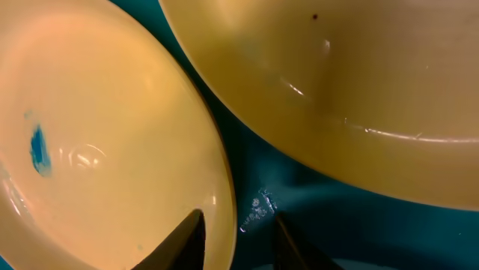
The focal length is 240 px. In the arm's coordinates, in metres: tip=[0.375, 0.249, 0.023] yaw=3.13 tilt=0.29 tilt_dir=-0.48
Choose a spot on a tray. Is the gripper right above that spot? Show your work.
Tray: pixel (299, 195)
Going straight down, the gripper lands at: (249, 193)
Error right in the picture ≈ 0.023 m
Error up in the picture ≈ 0.003 m
Picture right, in the arm's axes = (cos(yaw), sin(yaw)) = (cos(3.13), sin(3.13)) = (-1.000, 0.012)
Picture up, in the arm's axes = (-sin(yaw), cos(yaw)) = (-0.012, -1.000)
Move = error right × picture right + error up × picture up = 0.023 × (-1.000, 0.012) + 0.003 × (-0.012, -1.000) = (-0.023, -0.003) m
Target = tip + move = (0.375, 0.249) + (-0.023, -0.003) = (0.352, 0.246) m
Distance to move = √((-0.023)² + (-0.003)²) = 0.023 m
Lined up (within 0.02 m)? 0.023 ≥ 0.02, so no
